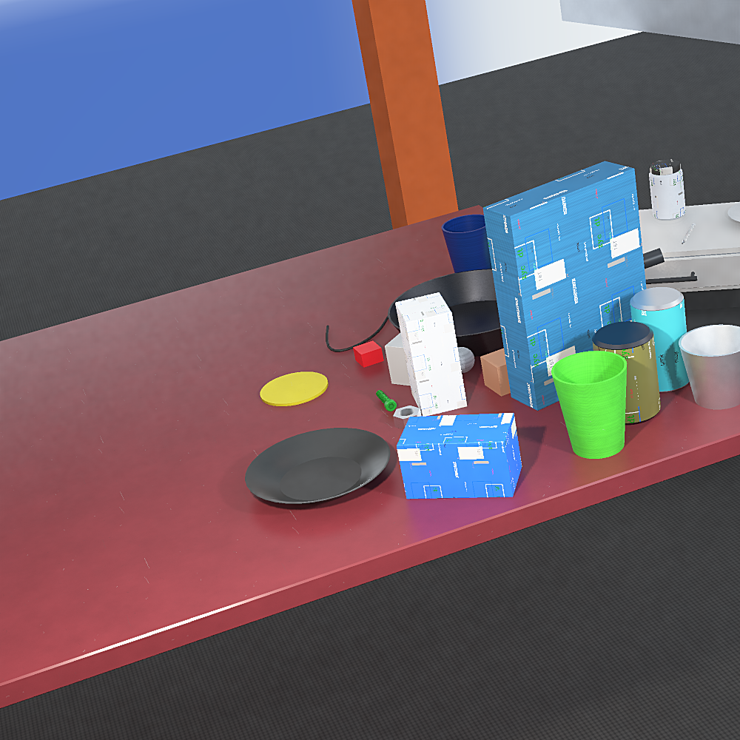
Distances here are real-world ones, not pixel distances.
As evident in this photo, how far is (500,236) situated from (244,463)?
43.9 centimetres

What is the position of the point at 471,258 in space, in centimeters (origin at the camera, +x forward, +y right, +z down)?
(214.4, 15.6, -17.2)

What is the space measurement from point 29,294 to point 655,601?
287.3 cm

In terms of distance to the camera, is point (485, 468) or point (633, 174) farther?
point (633, 174)

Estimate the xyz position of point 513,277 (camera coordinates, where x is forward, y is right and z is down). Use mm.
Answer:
(1716, 177, -114)

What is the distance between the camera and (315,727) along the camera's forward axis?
2.48 m

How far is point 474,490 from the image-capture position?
1.61 m

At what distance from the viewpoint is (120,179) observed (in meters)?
5.94

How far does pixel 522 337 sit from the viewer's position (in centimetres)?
174.9

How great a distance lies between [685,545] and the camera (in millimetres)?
2782

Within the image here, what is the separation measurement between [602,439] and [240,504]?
44.6 centimetres

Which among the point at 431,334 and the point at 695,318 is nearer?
the point at 431,334

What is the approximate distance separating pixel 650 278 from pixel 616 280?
130.3 centimetres

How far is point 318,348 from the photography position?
2086 millimetres

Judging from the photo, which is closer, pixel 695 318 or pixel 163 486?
pixel 163 486

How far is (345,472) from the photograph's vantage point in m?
1.72

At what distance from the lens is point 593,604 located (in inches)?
104.71

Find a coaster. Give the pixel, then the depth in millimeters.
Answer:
[294, 388], 1963 millimeters
